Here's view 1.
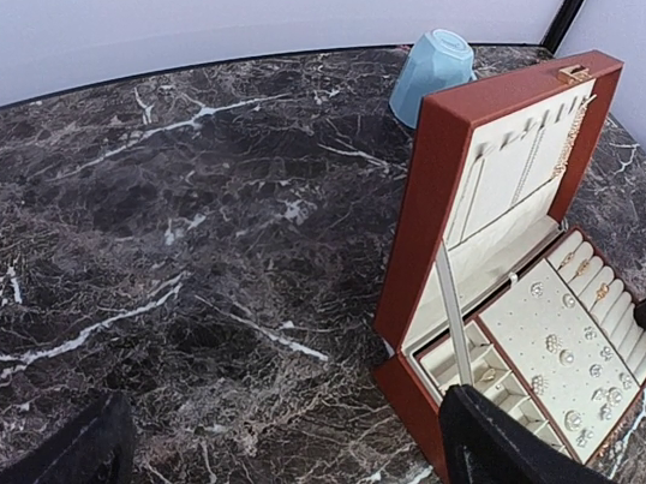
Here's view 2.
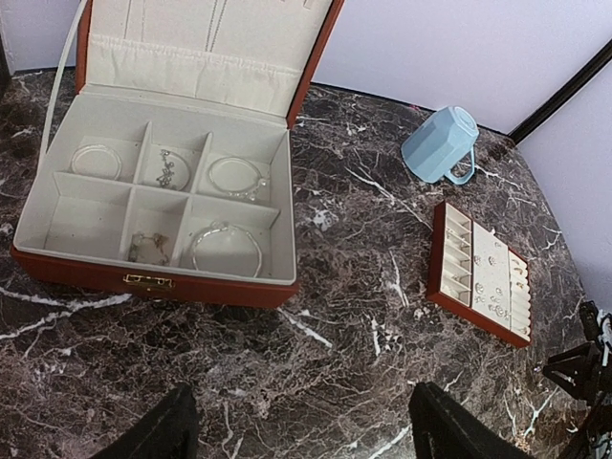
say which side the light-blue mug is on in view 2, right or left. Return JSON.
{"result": "right"}
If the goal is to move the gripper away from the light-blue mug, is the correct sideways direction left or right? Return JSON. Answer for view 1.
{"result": "left"}
